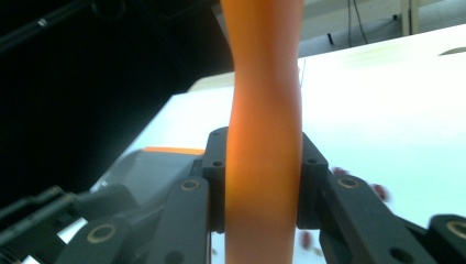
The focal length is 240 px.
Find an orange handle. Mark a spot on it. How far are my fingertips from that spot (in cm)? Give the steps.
Where the fingertips would meet: at (251, 145), depth ≈ 11.2 cm
Orange handle: at (264, 145), depth ≈ 6.8 cm
Ahead = object depth − fingertip depth = 6.8 − 11.2 = -4.4 cm
Right of the fingertips ≈ 0.0 cm
Down from the fingertips ≈ -0.3 cm
Straight-line distance = √(ahead² + right² + down²) = √((-4.4)² + 0.0² + (-0.3)²) = 4.4 cm
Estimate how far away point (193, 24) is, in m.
1.29
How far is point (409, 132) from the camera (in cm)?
23.6
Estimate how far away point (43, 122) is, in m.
0.99
